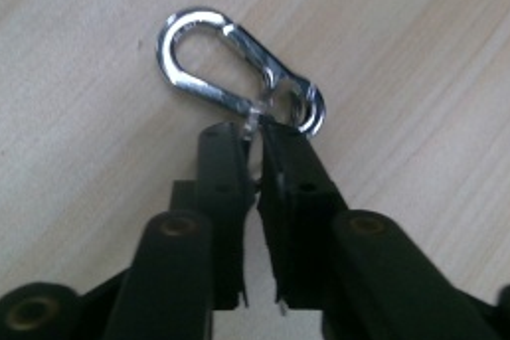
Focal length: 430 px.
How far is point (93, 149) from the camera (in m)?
0.11
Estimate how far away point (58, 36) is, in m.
0.11
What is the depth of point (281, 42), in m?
0.12
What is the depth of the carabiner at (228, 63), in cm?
12.0
